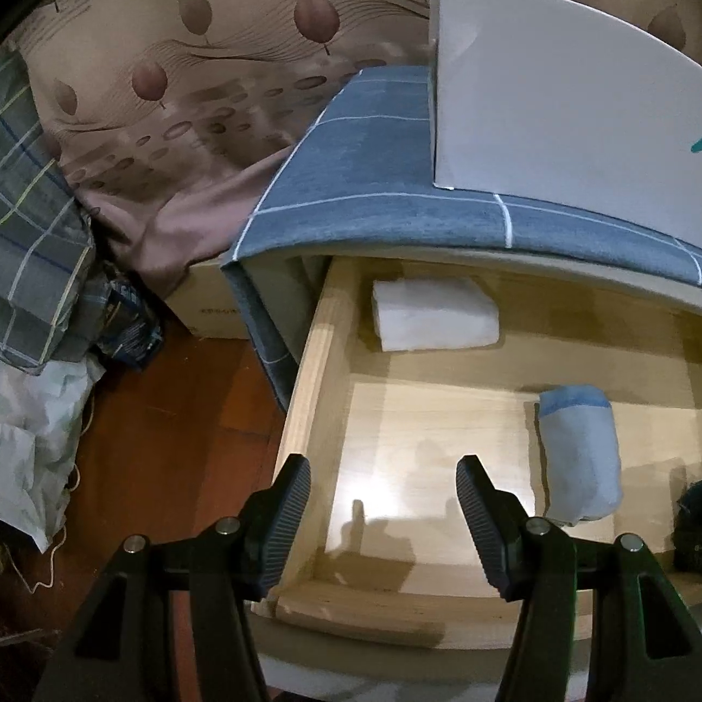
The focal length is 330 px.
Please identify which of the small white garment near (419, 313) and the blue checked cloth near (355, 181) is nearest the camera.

the blue checked cloth

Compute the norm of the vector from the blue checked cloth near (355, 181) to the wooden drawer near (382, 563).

around 23.6 centimeters

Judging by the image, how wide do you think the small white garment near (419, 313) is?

around 5.3 centimeters

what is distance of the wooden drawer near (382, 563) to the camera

around 20.0 centimeters

